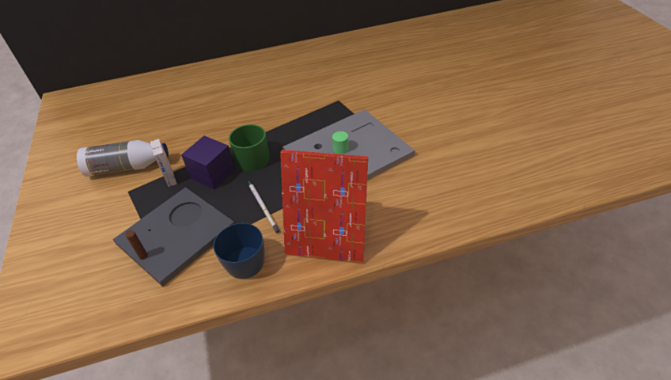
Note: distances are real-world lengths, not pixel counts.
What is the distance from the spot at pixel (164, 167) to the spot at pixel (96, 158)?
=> 5.4 inches.
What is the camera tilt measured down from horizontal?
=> 46 deg.
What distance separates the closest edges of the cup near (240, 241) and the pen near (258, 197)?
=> 1.5 inches.
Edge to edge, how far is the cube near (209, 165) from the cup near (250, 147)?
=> 0.2 inches.
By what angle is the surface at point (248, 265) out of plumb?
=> 5 deg.
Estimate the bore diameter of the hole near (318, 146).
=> 0.6 inches.
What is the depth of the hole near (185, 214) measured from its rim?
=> 0.2 inches.
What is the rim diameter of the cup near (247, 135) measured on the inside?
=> 2.4 inches.
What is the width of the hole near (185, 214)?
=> 2.2 inches.
